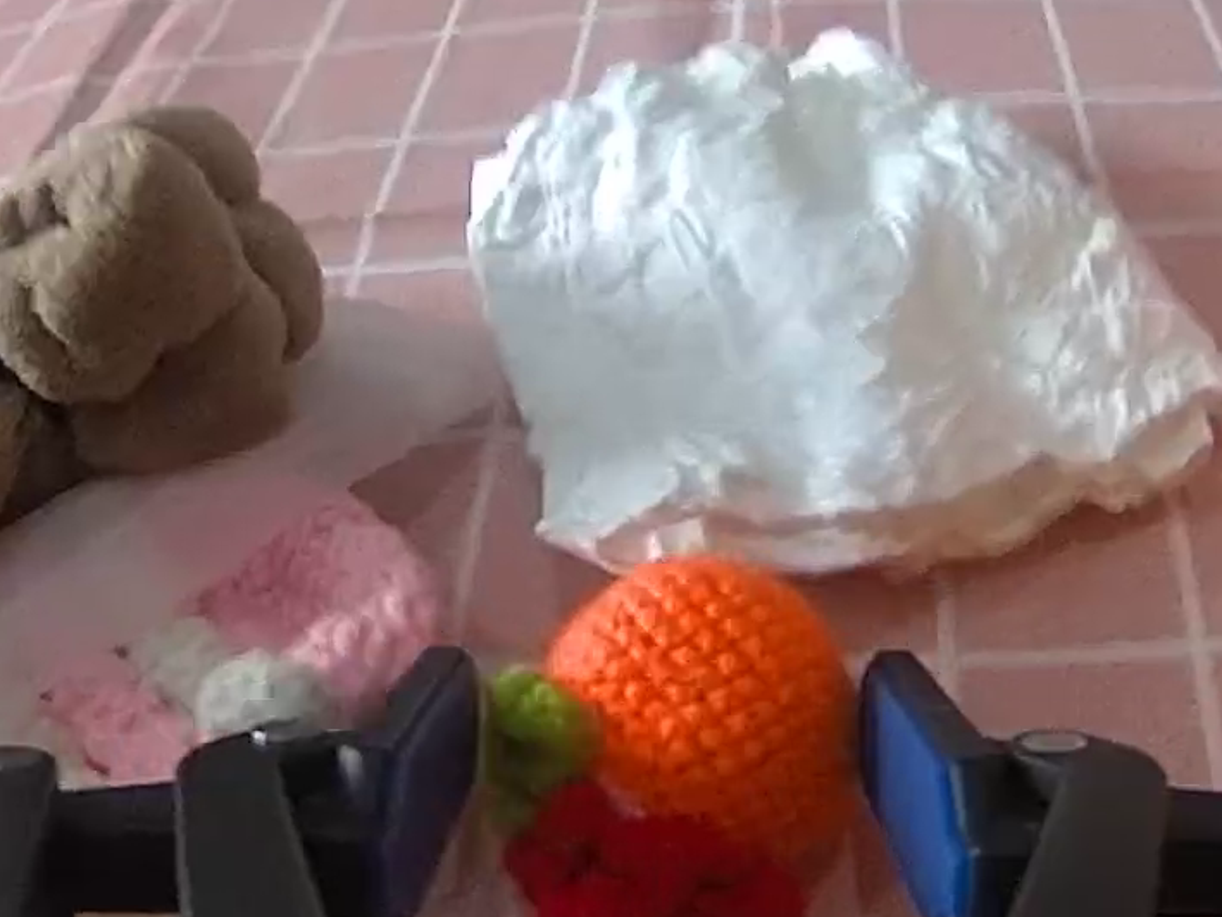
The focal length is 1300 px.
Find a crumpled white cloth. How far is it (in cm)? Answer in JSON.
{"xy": [826, 299], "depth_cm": 19.7}
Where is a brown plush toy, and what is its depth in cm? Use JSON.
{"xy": [2, 349], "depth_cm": 17.8}
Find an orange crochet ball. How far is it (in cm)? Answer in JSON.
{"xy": [700, 697], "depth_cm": 14.4}
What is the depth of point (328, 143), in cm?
30.0
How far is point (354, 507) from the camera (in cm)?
19.3
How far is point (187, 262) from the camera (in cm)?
18.1
